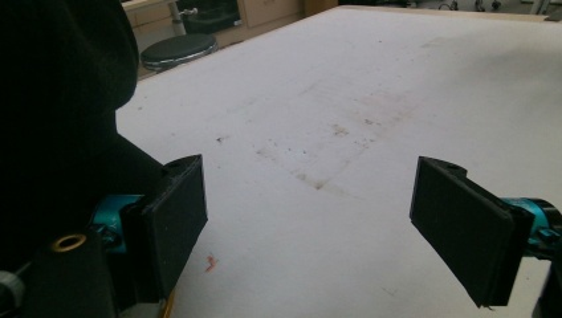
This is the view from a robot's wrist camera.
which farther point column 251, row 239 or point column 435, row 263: point column 251, row 239
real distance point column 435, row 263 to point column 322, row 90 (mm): 234
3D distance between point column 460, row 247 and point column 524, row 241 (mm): 17
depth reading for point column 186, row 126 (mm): 320
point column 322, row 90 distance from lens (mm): 344
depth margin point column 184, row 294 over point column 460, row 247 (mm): 86
